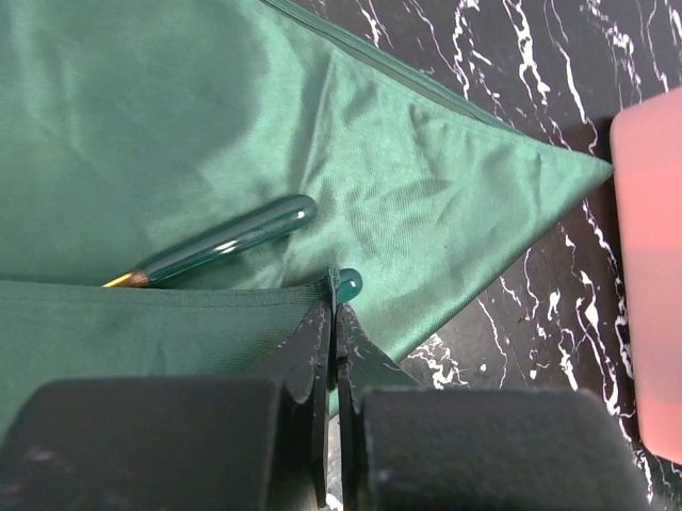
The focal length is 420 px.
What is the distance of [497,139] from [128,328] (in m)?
0.237

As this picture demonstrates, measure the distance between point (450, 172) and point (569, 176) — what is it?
95 millimetres

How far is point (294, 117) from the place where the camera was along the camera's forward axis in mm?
206

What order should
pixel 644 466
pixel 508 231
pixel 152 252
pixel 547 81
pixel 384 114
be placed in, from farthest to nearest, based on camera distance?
1. pixel 547 81
2. pixel 508 231
3. pixel 384 114
4. pixel 152 252
5. pixel 644 466

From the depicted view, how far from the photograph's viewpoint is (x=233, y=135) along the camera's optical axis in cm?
19.1

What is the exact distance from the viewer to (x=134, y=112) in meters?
0.172

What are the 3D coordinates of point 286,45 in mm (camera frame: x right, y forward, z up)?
(-28, 206, 107)

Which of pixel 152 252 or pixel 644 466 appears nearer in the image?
pixel 644 466

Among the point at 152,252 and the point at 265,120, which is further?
the point at 265,120

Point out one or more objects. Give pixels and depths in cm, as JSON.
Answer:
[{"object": "utensils", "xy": [224, 247], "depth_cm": 18.4}, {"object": "pink tray", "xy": [652, 266], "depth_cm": 31.5}, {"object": "napkin", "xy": [320, 138], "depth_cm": 21.2}]

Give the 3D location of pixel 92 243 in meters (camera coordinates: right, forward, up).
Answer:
(-0.099, 0.163, 0.006)

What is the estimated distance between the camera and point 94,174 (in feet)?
0.538

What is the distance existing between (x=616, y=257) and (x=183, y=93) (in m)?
0.343

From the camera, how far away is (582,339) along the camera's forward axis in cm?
31.3

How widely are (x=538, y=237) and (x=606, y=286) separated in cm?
10.6

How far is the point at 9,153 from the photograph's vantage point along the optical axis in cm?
15.1

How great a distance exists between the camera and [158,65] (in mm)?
176

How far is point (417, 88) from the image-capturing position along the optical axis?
0.245 m
